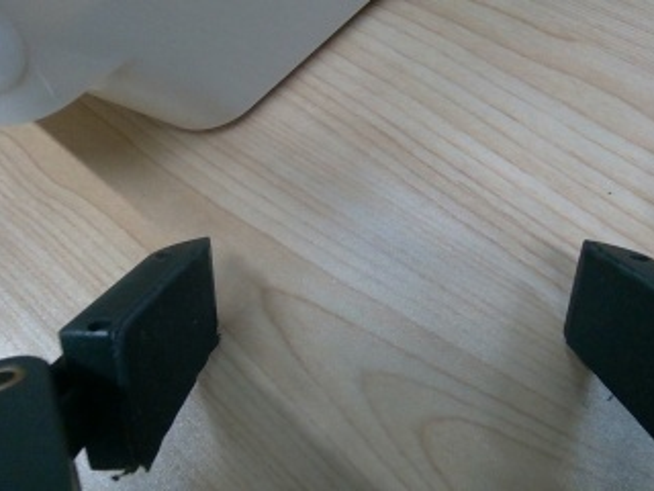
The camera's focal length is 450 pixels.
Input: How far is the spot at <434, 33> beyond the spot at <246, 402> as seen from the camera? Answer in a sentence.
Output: The spot at <434, 33> sits 5.2cm further back.
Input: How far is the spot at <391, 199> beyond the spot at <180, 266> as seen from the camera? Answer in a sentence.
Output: The spot at <391, 199> sits 4.0cm further back.
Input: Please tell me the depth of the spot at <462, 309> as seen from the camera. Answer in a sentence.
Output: The camera is 10.1cm from the spot at <462, 309>.
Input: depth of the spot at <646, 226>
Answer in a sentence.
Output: I'd estimate 10.9cm.
